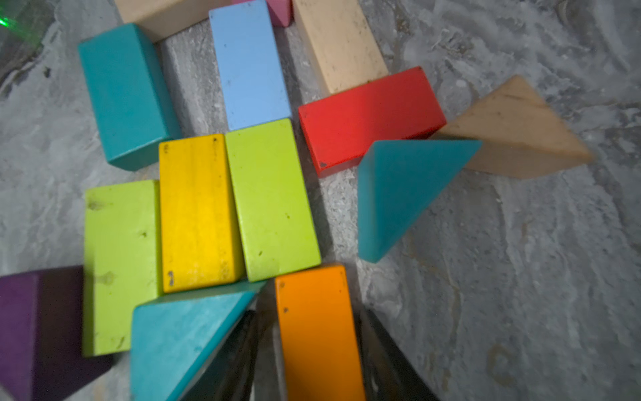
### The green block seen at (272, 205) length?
Approximately 0.055 meters.

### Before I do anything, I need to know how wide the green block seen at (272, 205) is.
About 0.027 meters.

